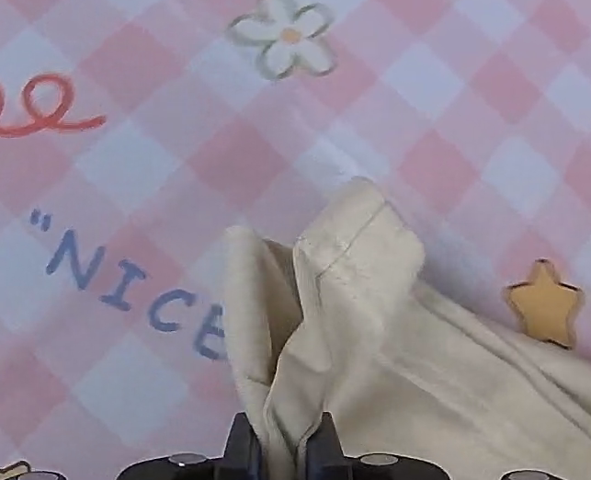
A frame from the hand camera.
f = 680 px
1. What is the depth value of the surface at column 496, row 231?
It's about 24.7 centimeters away.
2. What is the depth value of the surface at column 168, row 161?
It's about 22.6 centimeters away.
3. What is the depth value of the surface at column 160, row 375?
It's about 20.7 centimeters away.
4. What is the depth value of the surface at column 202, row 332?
It's about 21.4 centimeters away.
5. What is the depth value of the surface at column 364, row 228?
It's about 17.0 centimeters away.
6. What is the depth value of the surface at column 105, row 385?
It's about 20.3 centimeters away.
